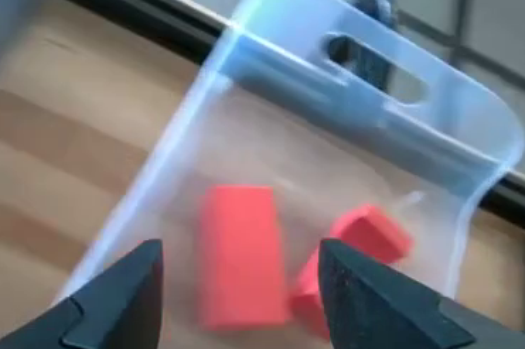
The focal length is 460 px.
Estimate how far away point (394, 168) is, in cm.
28.3
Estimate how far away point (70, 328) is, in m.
0.064
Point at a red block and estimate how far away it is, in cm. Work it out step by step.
Pixel: (242, 288)
Opposite edges: (245, 187), (245, 328)
Span in the image = 328 - 187 = 141 px
Real span ≈ 6.2 cm
Distance = focal length × real span / span in the image = 460 × 6.2 / 141 = 20.2 cm
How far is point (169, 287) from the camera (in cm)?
21.9
